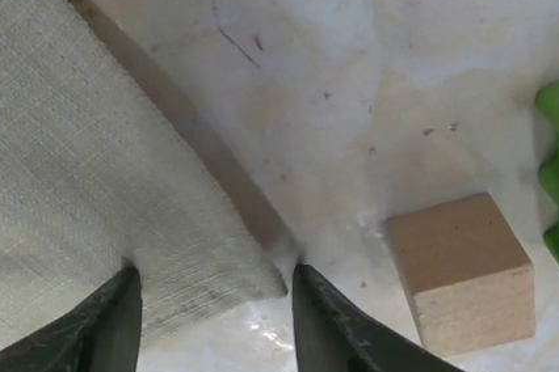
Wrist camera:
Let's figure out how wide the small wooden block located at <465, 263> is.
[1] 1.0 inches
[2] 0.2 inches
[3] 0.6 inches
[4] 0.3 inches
1
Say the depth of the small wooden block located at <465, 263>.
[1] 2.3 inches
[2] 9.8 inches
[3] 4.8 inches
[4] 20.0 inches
3
